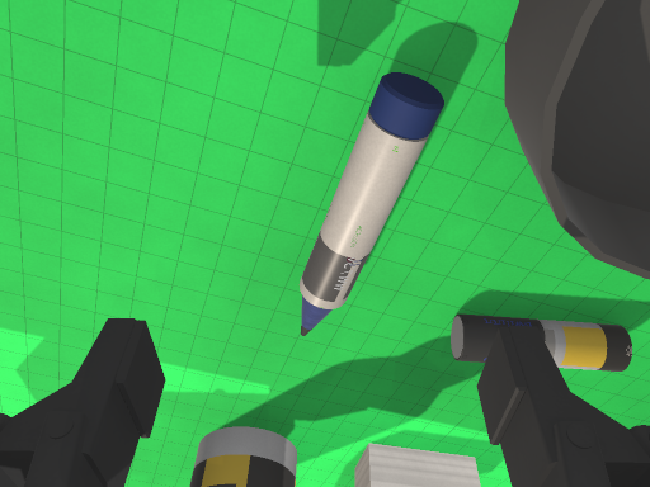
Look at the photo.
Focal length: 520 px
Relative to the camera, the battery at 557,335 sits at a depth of 198 millimeters.
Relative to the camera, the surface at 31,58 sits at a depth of 144 millimeters.
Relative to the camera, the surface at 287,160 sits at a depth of 164 millimeters.
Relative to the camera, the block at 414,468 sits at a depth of 274 millimeters.
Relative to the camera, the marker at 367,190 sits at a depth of 149 millimeters.
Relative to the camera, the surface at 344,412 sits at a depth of 260 millimeters.
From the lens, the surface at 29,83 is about 149 millimeters away.
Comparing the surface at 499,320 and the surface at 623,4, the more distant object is the surface at 499,320.
